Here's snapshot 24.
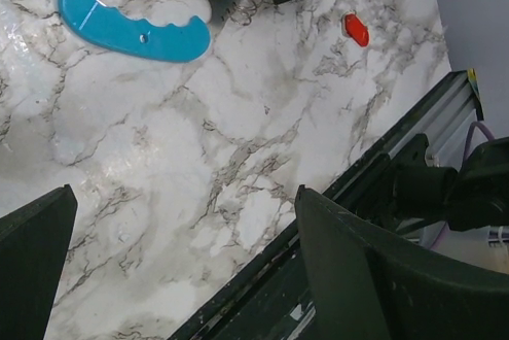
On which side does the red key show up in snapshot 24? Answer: right
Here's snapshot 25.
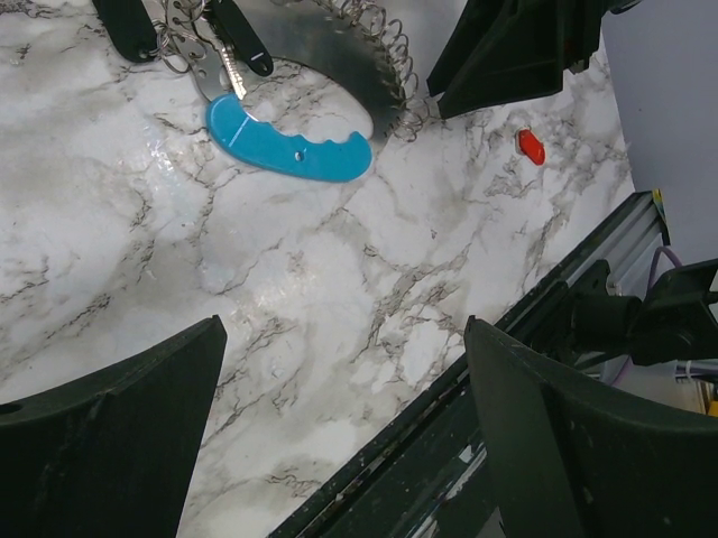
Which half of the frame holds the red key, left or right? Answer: right
